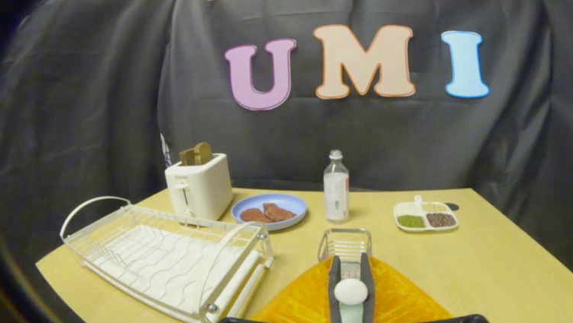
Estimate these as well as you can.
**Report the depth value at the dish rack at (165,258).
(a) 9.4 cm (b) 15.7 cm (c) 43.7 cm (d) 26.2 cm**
(c) 43.7 cm

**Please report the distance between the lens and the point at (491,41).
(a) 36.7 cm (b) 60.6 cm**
(b) 60.6 cm

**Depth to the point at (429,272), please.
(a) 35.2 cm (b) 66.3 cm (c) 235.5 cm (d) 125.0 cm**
(a) 35.2 cm

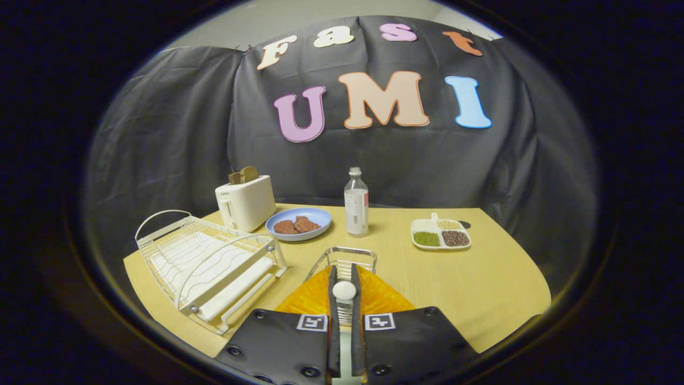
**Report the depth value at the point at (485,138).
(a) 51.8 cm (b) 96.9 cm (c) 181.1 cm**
(a) 51.8 cm

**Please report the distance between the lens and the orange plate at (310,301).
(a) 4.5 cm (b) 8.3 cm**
(b) 8.3 cm

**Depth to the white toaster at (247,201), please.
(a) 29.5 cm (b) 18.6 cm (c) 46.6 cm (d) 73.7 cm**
(c) 46.6 cm

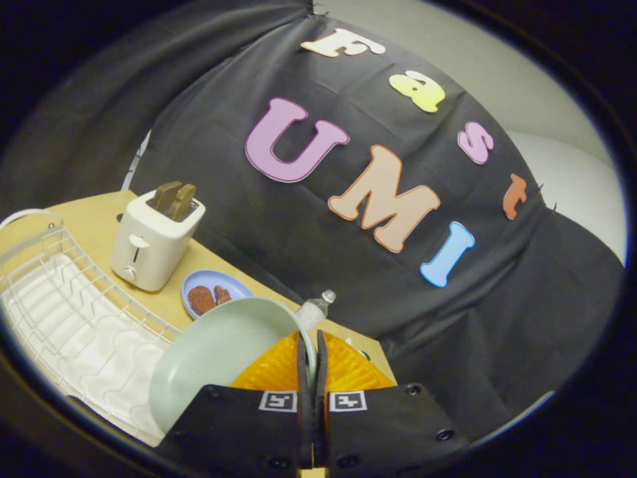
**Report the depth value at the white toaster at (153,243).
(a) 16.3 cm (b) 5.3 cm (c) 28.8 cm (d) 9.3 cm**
(c) 28.8 cm

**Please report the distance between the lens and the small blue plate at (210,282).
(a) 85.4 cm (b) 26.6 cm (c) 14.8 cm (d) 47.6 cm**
(d) 47.6 cm

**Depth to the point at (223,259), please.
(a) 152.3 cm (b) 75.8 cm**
(b) 75.8 cm

